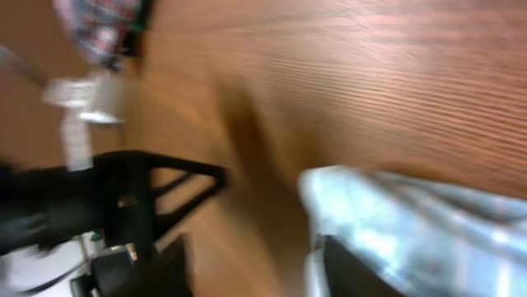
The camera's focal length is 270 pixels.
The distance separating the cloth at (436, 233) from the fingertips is 83 millimetres.
